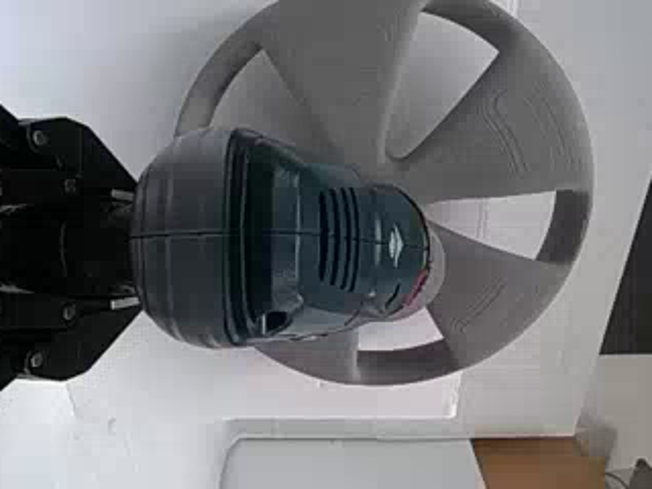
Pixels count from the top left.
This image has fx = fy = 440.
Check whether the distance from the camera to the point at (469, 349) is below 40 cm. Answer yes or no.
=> yes
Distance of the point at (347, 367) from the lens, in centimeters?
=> Depth: 34.6 cm.
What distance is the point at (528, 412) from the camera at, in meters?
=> Depth: 1.225 m.
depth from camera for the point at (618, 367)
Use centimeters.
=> About 125.5 cm from the camera.
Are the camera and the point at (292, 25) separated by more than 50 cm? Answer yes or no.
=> no
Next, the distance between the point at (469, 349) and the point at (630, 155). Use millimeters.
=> They're about 867 mm apart.
